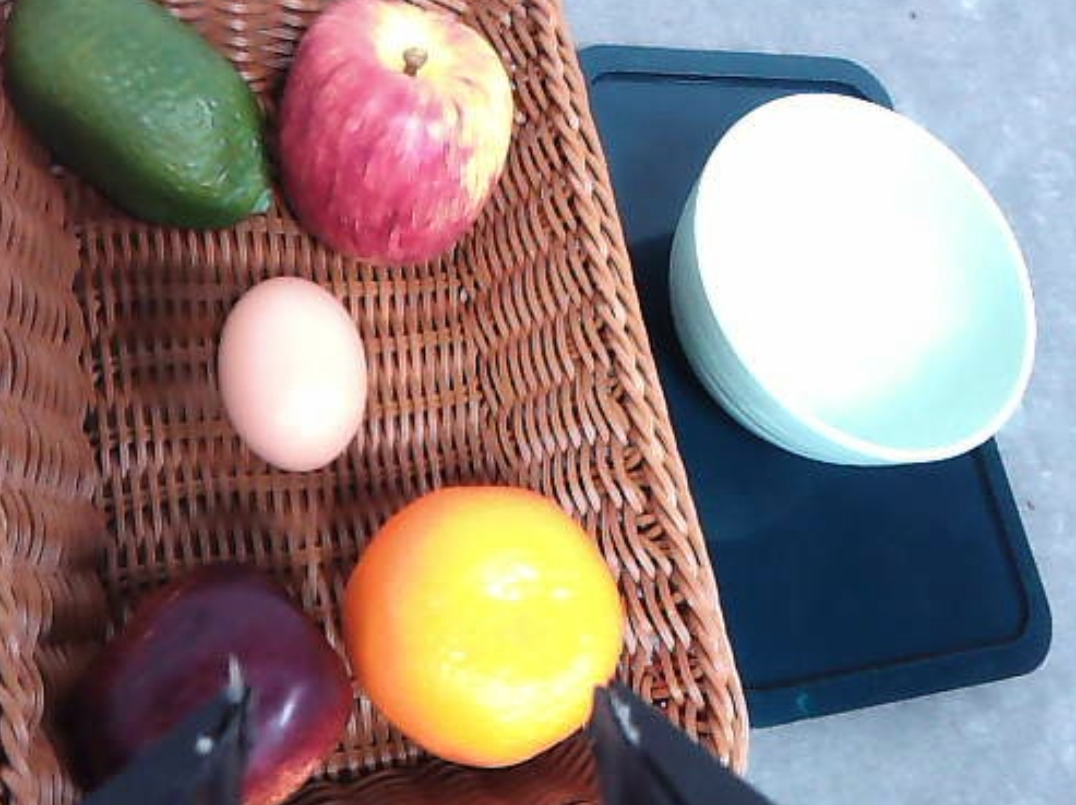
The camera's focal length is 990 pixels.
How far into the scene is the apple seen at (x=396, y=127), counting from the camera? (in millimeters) 277 mm
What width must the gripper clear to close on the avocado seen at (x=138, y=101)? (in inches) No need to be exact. 2 in
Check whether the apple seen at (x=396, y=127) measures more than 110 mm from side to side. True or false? false
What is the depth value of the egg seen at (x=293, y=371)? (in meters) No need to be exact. 0.28 m
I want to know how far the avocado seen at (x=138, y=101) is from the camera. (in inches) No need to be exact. 11 in
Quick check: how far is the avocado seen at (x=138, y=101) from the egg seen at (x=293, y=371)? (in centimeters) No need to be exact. 9 cm
